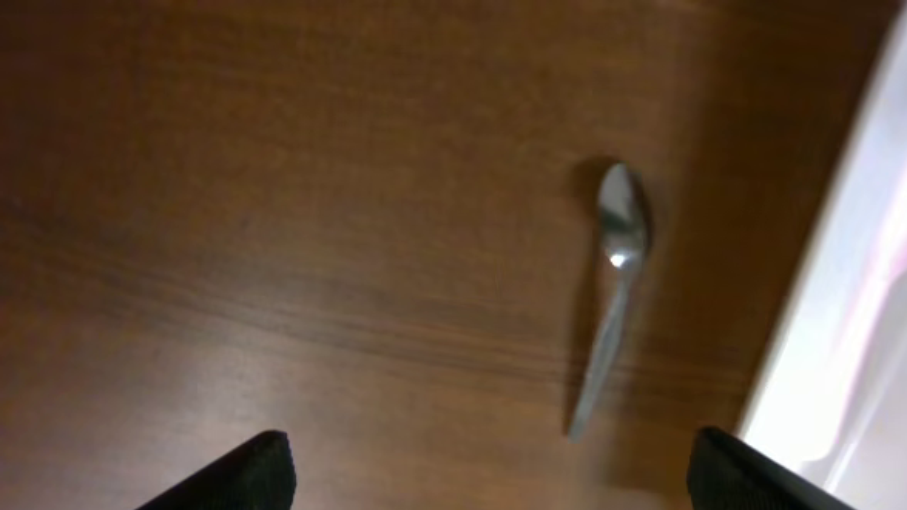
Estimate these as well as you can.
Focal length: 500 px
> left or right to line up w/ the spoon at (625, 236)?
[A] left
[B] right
[B]
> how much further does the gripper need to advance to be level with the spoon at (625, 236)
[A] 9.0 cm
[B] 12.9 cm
[B]
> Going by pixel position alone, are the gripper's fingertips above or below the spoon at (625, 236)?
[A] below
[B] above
[A]
